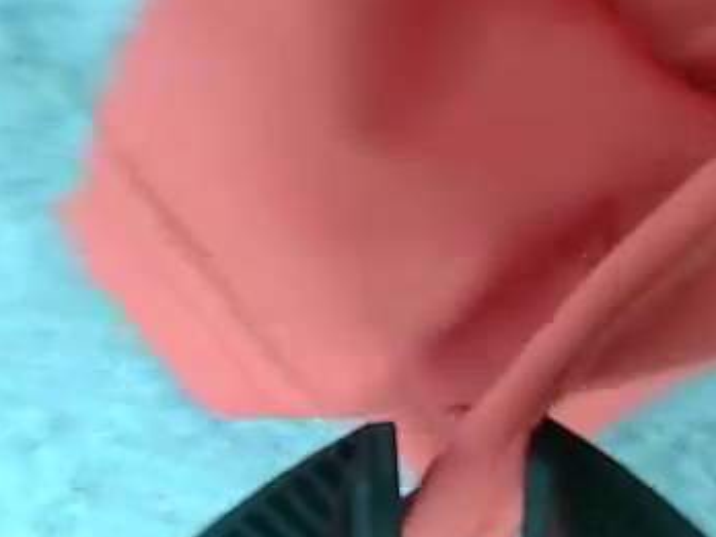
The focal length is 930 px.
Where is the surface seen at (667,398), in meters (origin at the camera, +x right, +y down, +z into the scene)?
(0.054, 0.023, 0.158)

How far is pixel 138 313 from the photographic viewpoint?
7.01 inches

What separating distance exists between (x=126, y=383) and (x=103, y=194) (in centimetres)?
3.8

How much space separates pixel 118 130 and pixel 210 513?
0.077m

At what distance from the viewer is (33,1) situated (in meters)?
0.167

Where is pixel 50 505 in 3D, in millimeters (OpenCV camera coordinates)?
(-62, 48, 196)

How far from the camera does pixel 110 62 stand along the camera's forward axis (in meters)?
0.166

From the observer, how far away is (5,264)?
18.2 cm

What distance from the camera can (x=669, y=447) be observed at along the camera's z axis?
16.0cm

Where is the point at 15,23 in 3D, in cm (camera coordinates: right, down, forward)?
(-5.8, -4.2, 16.8)

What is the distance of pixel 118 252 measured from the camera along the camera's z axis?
17.2 centimetres

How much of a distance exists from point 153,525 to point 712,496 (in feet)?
0.360

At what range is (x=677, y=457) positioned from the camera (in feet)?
0.524

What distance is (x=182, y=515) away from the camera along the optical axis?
0.189 metres

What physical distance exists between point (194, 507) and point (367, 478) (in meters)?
0.080

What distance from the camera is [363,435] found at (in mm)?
126
